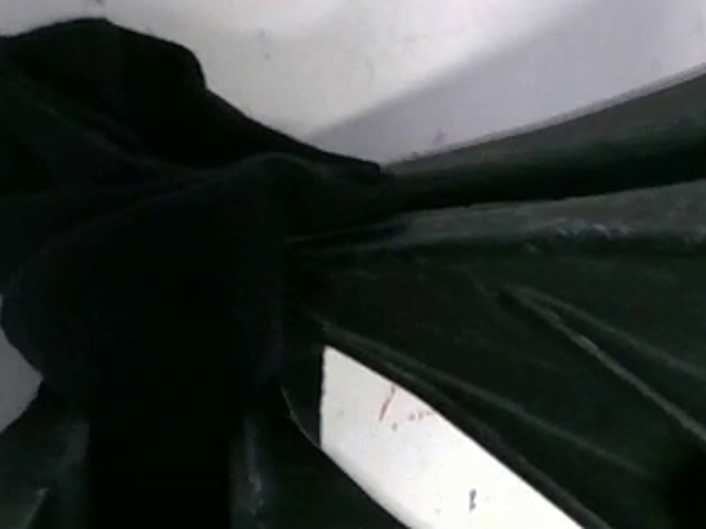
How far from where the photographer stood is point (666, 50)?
23.0 cm

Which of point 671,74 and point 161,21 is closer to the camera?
point 161,21

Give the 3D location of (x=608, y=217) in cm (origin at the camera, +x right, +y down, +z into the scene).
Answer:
(3.1, -0.6, 11.5)

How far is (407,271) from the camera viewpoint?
123 mm

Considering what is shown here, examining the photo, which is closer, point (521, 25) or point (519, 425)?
point (519, 425)

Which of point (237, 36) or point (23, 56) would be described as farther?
point (237, 36)

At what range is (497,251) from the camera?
11.8 centimetres

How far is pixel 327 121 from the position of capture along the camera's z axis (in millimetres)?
168

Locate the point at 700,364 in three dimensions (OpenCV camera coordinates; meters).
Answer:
(0.044, 0.013, 0.121)

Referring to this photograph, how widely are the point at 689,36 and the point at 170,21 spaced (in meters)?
0.148

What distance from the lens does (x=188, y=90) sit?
135mm

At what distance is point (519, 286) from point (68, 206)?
61 mm

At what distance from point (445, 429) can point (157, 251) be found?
132 millimetres

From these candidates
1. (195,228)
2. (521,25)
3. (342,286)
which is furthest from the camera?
(521,25)

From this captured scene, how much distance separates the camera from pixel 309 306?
5.15 inches

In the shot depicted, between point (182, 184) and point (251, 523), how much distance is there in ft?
0.154

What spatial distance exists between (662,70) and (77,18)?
157 mm

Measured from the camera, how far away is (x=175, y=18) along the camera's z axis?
141mm

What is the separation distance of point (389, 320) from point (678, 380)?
3.9 centimetres

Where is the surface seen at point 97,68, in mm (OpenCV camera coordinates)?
(-37, -29, 124)

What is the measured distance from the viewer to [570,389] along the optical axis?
128 mm

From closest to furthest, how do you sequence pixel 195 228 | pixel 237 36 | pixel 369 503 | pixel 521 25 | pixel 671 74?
pixel 369 503 < pixel 195 228 < pixel 237 36 < pixel 521 25 < pixel 671 74

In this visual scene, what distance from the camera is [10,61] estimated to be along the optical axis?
0.115 meters
